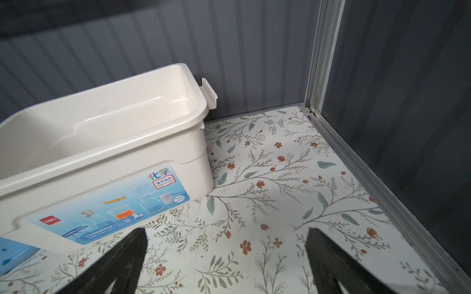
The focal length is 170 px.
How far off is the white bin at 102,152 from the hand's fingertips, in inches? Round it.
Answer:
6 in
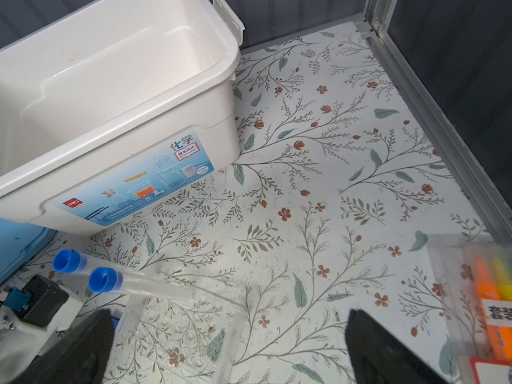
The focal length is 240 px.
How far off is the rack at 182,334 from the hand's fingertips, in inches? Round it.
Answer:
9 in
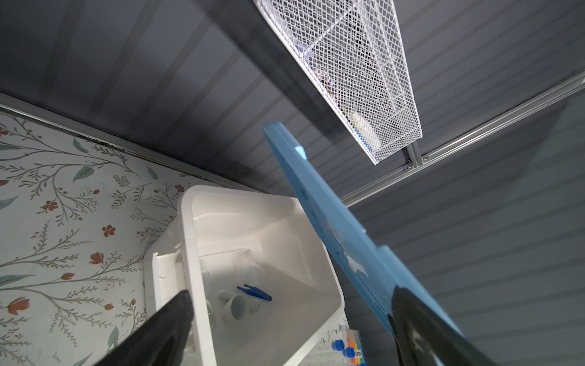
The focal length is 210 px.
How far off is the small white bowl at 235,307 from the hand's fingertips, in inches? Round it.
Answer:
14 in
